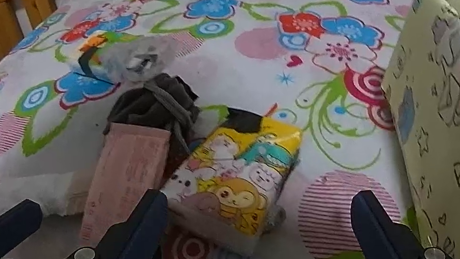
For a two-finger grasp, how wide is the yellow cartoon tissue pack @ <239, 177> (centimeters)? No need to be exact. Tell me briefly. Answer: To fit around the yellow cartoon tissue pack @ <239, 177>, the fingers should spread 5 cm.
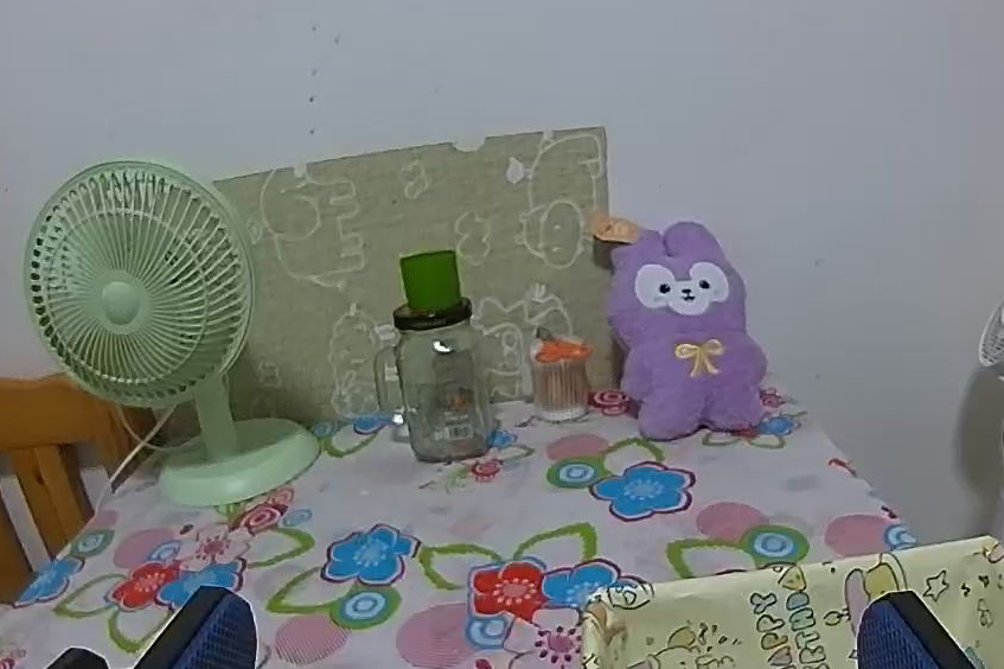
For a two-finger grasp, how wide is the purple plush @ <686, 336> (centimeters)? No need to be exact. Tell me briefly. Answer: To fit around the purple plush @ <686, 336>, the fingers should spread 13 cm.
